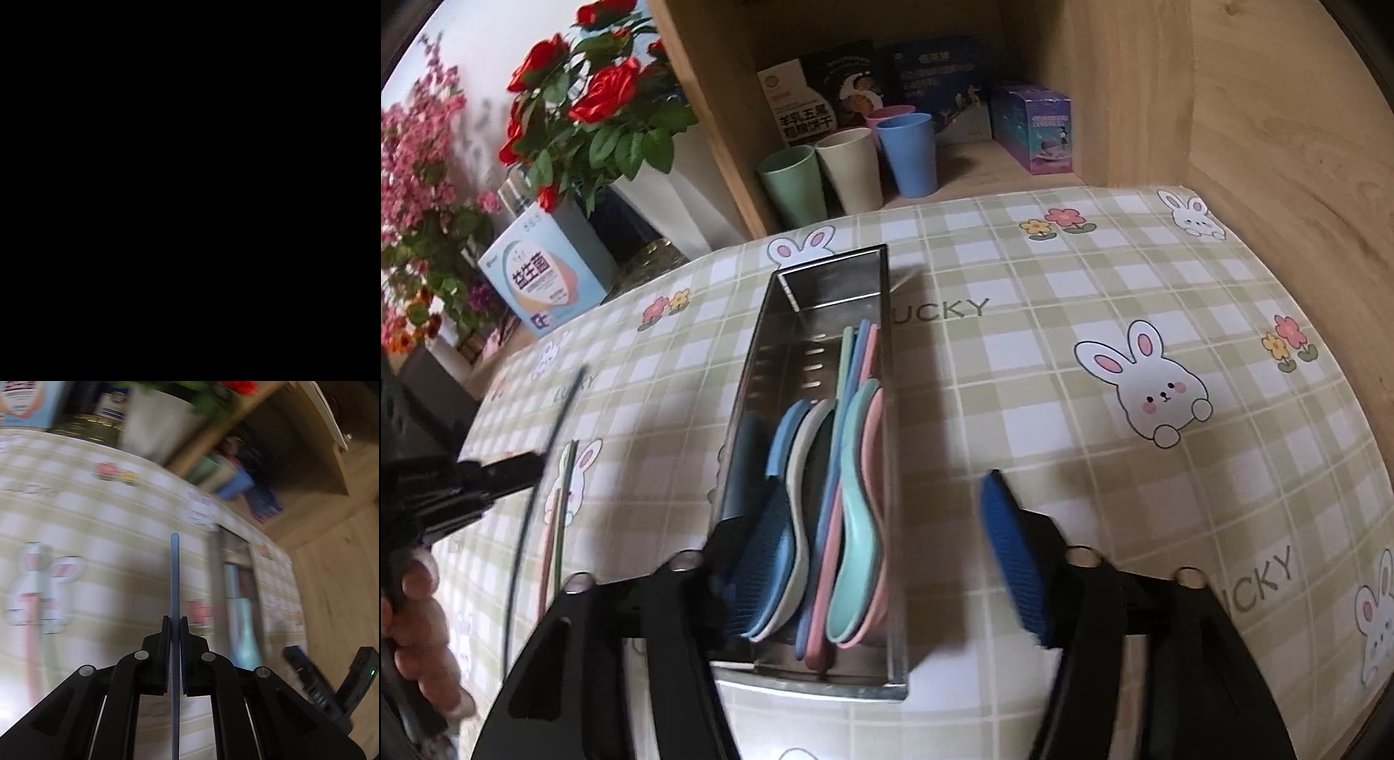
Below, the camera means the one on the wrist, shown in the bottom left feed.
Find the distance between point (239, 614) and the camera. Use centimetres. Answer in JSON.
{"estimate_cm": 28.2}
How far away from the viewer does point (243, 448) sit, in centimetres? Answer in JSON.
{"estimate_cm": 51.9}
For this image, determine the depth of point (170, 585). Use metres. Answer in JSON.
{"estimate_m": 0.240}
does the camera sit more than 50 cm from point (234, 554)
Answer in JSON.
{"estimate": false}
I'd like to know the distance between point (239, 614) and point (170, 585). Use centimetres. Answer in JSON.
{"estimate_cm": 12.9}
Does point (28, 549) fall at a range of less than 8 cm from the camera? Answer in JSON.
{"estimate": false}
